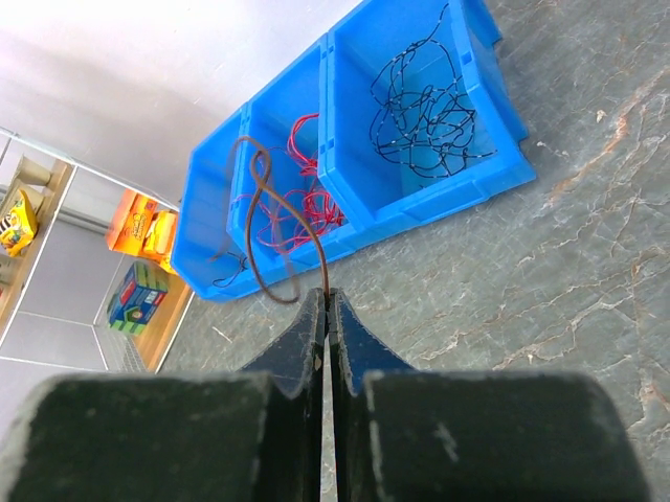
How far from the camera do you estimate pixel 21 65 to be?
669mm

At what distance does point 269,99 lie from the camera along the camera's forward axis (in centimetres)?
54.0

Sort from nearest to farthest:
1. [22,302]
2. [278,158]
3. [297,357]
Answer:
[297,357] → [278,158] → [22,302]

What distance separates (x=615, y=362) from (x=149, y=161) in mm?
876

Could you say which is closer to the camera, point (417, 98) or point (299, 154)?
point (417, 98)

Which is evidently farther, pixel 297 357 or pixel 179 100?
pixel 179 100

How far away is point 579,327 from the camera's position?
0.963 feet

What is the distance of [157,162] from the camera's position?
875 mm

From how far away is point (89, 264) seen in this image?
955 millimetres

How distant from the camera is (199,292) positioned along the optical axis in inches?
22.77

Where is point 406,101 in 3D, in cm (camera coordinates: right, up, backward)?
(8.8, 17.9, -48.7)

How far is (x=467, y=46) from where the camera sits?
1.004 ft

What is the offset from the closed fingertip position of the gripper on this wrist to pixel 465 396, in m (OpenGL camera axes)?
(0.013, 0.006, 0.116)

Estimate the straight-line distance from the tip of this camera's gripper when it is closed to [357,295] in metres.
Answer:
0.308

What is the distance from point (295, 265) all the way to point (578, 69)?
13.33 inches

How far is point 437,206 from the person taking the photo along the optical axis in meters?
0.367

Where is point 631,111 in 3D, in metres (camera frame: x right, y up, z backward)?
(0.233, 0.110, -0.316)

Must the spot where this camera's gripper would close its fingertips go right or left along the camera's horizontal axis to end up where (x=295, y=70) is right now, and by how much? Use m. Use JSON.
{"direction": "left", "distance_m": 0.044}

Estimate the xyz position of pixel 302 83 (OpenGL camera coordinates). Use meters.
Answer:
(-0.039, 0.213, -0.515)

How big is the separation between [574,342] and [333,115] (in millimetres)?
285

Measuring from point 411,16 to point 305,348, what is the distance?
1.467 ft

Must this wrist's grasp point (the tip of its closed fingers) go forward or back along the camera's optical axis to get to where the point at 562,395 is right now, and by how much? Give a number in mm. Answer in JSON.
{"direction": "back", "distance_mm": 116}

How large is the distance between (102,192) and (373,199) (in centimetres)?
78.2

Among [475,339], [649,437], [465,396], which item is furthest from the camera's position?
[475,339]

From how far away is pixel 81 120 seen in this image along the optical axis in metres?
0.769

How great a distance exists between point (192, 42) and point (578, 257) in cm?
65.2

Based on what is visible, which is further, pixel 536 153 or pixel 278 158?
pixel 278 158
